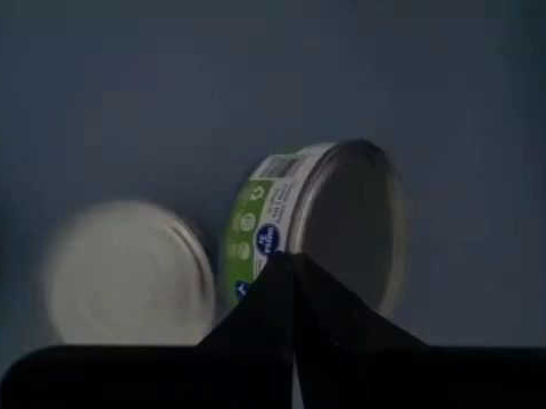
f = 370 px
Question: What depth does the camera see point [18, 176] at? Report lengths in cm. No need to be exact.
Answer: approximately 20 cm

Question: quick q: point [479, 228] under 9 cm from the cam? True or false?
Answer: false

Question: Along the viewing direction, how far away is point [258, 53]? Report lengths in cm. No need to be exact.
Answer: approximately 20 cm

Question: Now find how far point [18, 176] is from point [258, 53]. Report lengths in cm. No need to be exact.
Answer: approximately 15 cm

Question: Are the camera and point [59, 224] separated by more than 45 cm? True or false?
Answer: false

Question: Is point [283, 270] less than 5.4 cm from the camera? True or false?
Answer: false

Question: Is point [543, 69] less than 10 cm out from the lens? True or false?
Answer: false

